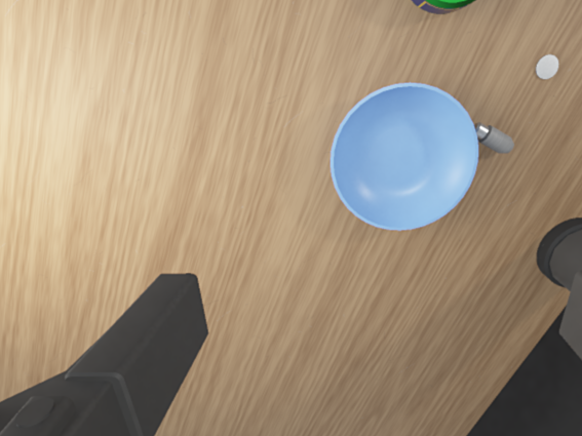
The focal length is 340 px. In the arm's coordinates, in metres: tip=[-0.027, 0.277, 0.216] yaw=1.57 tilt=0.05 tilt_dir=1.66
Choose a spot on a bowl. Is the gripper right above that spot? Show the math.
Bowl: at (404, 156)
Going straight down, the gripper lands at: (341, 141)
Offset right in the image: about 0.071 m
Offset up in the image: about -0.022 m
Image right, in the arm's axes = (cos(yaw), sin(yaw)) = (cos(1.57), sin(1.57)) = (0.001, 1.000)
Image up, in the arm's axes = (-sin(yaw), cos(yaw)) = (-1.000, 0.001)
Move = offset right * image right + offset up * image up = 0.071 * (0.001, 1.000) + (-0.022) * (-1.000, 0.001) = (0.022, 0.071) m
New position = tip + move = (-0.027, 0.277) + (0.022, 0.071) = (-0.005, 0.348) m
Length of the move = sqrt(0.022^2 + 0.071^2) = 0.074 m
Lined up (within 0.02 m)? 0.074 >= 0.02, so no
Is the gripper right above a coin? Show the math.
Coin: at (546, 67)
Going straight down, the gripper lands at: (341, 141)
Offset right in the image: about 0.212 m
Offset up in the image: about 0.065 m
Image right, in the arm's axes = (cos(yaw), sin(yaw)) = (cos(1.57), sin(1.57)) = (0.001, 1.000)
Image up, in the arm's axes = (-sin(yaw), cos(yaw)) = (-1.000, 0.001)
Move = offset right * image right + offset up * image up = 0.212 * (0.001, 1.000) + 0.065 * (-1.000, 0.001) = (-0.065, 0.212) m
New position = tip + move = (-0.027, 0.277) + (-0.065, 0.212) = (-0.092, 0.489) m
Length of the move = sqrt((-0.065)^2 + 0.212^2) = 0.222 m
Lined up (within 0.02 m)? 0.222 >= 0.02, so no
